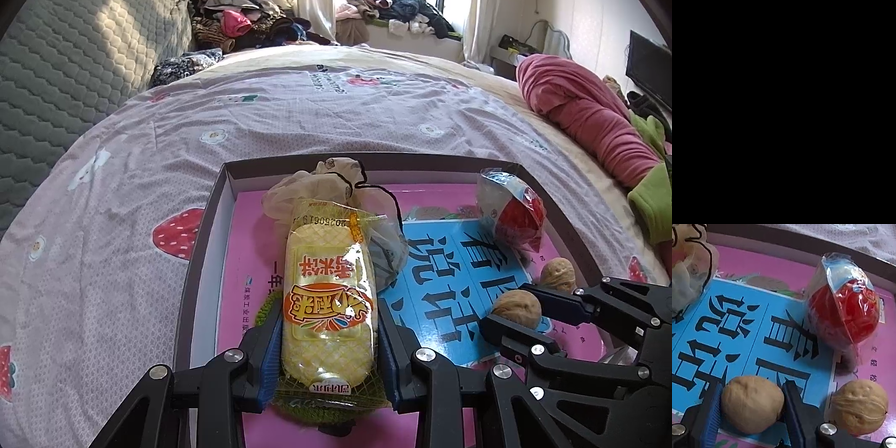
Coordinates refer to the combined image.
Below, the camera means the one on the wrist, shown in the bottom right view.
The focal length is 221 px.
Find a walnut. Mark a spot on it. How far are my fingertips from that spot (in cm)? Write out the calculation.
Where the fingertips would meet: pixel (755, 391), depth ≈ 12.9 cm
Walnut: pixel (750, 408), depth ≈ 9.8 cm
Ahead = object depth - fingertip depth = 9.8 - 12.9 = -3.1 cm
Right of the fingertips ≈ -0.2 cm
Down from the fingertips ≈ 0.0 cm
Straight-line distance = √(ahead² + right² + down²) = √((-3.1)² + (-0.2)² + 0.0²) = 3.1 cm
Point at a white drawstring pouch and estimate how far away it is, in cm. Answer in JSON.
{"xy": [680, 274], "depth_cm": 15.1}
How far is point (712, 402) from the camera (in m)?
0.096
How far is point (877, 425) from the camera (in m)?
0.101
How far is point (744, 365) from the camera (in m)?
0.143
